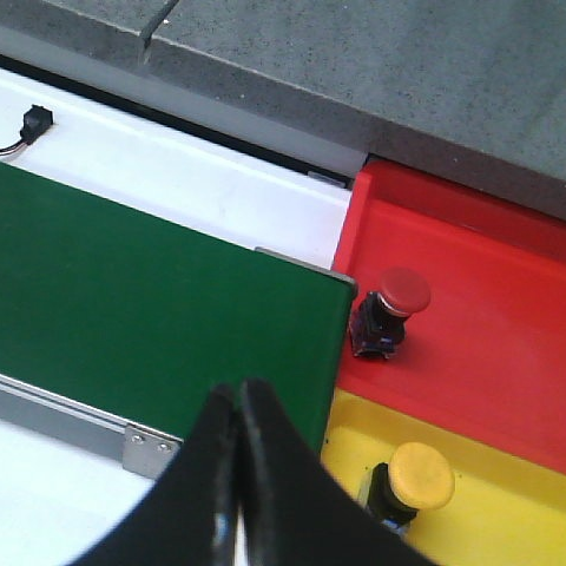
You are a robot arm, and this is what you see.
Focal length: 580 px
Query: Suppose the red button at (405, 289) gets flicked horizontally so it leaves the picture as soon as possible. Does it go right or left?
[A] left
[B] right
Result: [B]
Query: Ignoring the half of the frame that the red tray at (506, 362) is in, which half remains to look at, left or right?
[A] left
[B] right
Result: [A]
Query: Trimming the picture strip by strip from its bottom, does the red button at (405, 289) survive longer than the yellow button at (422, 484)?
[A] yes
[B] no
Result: [A]
